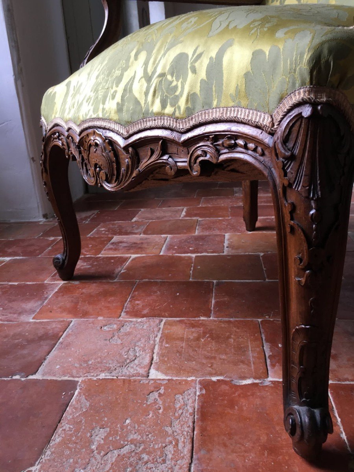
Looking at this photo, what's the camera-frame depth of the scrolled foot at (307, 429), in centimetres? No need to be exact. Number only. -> 61
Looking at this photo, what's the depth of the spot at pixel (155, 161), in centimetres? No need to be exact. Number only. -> 69
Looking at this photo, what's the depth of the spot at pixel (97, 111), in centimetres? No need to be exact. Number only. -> 74
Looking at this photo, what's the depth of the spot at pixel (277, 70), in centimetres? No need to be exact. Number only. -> 58
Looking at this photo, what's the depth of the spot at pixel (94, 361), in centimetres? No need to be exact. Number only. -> 78
